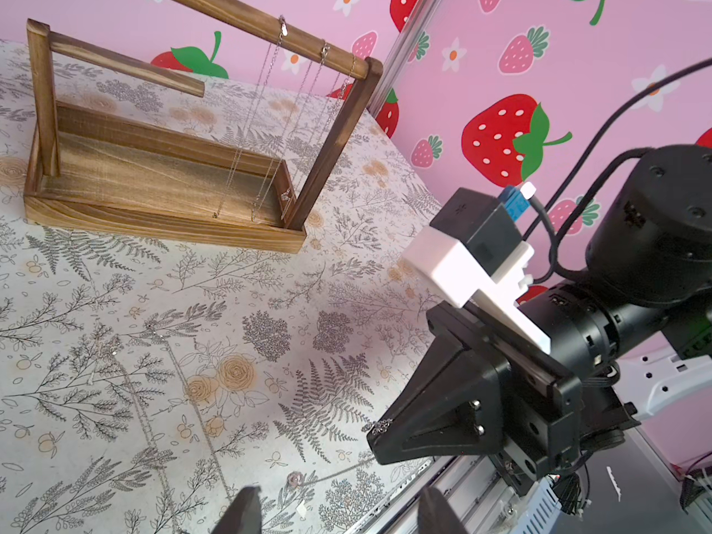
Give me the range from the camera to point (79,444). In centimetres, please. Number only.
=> 28.5
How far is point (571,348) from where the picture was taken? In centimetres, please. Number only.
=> 20.6
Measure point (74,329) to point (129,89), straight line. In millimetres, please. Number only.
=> 384
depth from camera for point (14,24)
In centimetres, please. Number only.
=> 50.6
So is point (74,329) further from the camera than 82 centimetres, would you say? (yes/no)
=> no
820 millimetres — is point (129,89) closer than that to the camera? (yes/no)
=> yes
